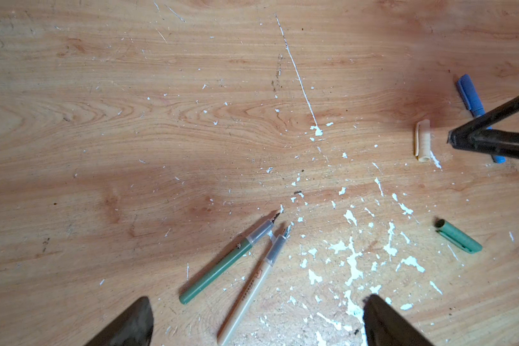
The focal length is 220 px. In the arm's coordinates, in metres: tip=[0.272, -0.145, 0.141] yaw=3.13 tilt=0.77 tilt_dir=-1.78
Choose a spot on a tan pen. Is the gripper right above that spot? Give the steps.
Tan pen: pixel (252, 285)
Spot straight below the gripper: (229, 277)
Gap right in the image ≈ 0.022 m
Gap up in the image ≈ -0.007 m
Image right, in the arm's axes = (cos(yaw), sin(yaw)) = (cos(3.13), sin(3.13)) = (-1.000, 0.012)
Image up, in the arm's axes = (-sin(yaw), cos(yaw)) = (-0.012, -1.000)
Move = gap right · image right + gap up · image up = 0.022 · (-1.000, 0.012) + (-0.007) · (-0.012, -1.000) = (-0.022, 0.007) m
New position = tip + move = (0.272, -0.145) + (-0.022, 0.007) = (0.250, -0.138) m
Length of the move = √((-0.022)² + 0.007²) = 0.023 m
Lined up (within 0.02 m)? 0.023 ≥ 0.02, so no
